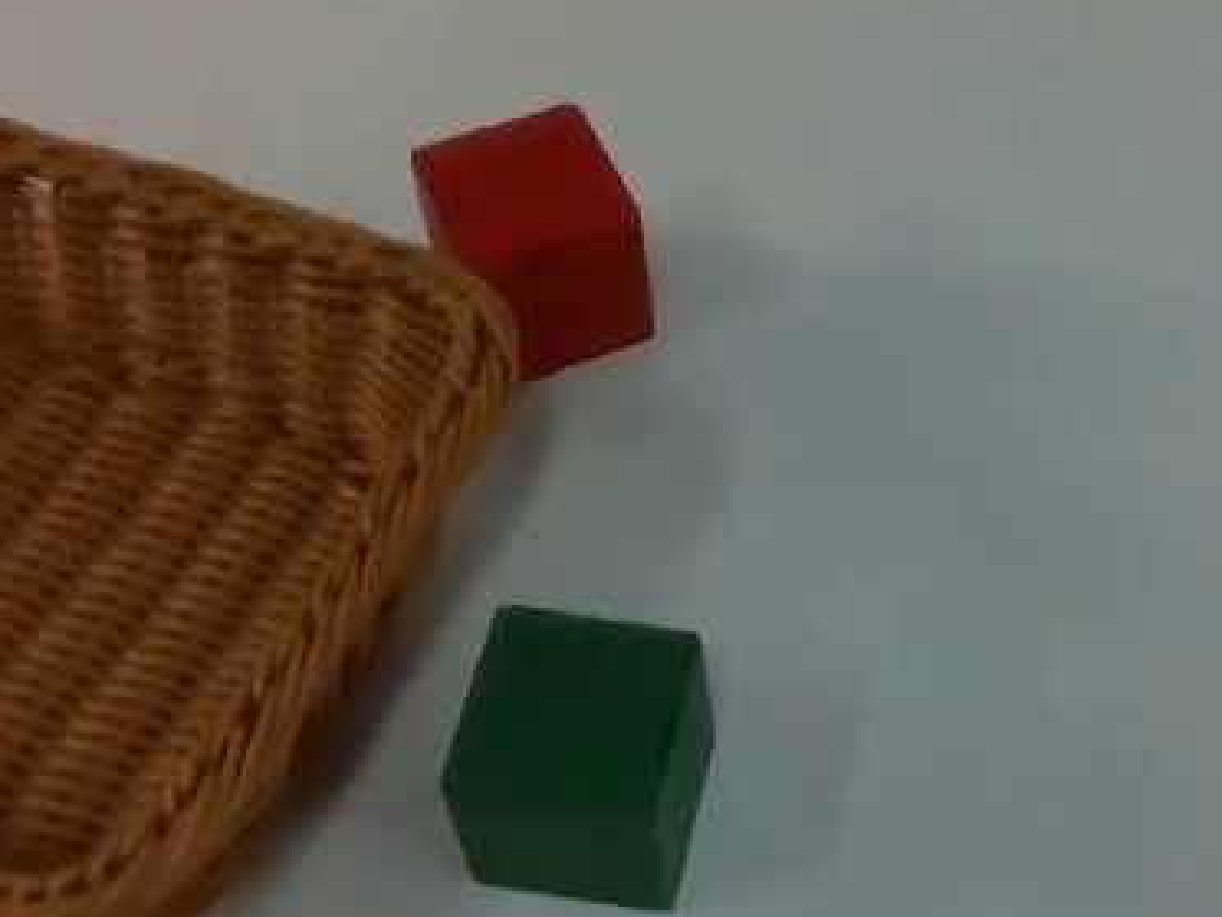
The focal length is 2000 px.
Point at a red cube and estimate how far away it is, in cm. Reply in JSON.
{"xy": [537, 235], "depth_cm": 52.3}
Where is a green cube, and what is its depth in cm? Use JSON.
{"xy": [579, 757], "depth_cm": 43.8}
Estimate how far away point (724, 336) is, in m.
0.571
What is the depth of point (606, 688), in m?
0.447
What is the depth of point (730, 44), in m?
0.640
